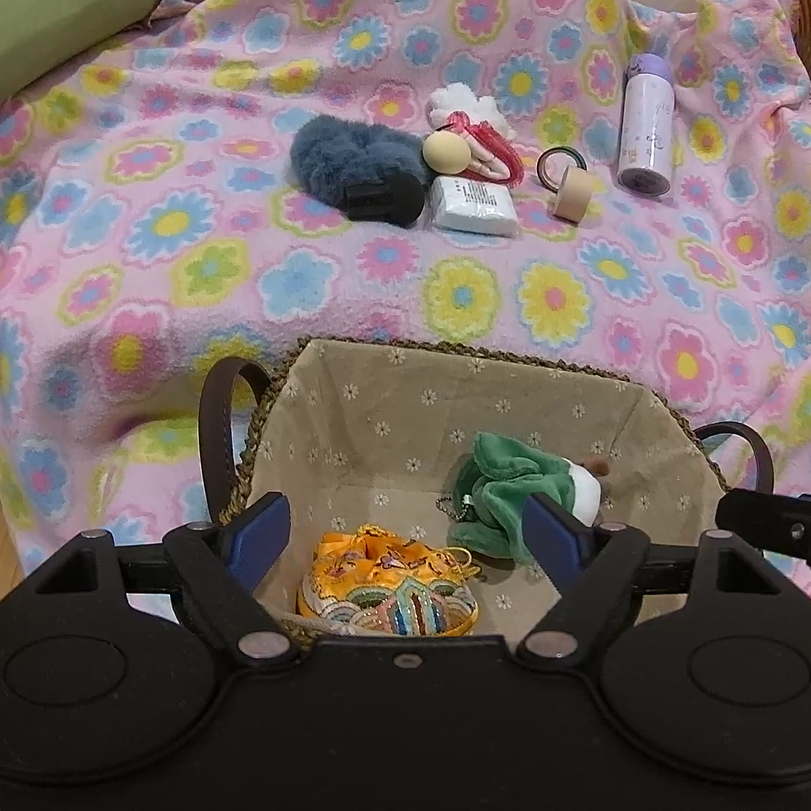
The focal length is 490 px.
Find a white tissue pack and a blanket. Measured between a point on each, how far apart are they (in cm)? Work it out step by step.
White tissue pack: pixel (474, 207), depth ≈ 33.1 cm
Blanket: pixel (602, 289), depth ≈ 32.1 cm
Gap in the image plane ≈ 10.8 cm
Depth gap = 33.1 - 32.1 = 1.0 cm
Total distance = √(gap in the image plane² + depth gap²) = √(10.8² + 1.0²) = 10.8 cm
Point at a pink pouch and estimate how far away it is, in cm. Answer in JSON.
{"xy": [491, 151], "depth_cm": 36.5}
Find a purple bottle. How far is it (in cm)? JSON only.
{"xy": [647, 132], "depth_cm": 43.8}
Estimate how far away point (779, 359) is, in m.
0.322
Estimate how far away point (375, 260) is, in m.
0.294
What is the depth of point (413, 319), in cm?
28.3
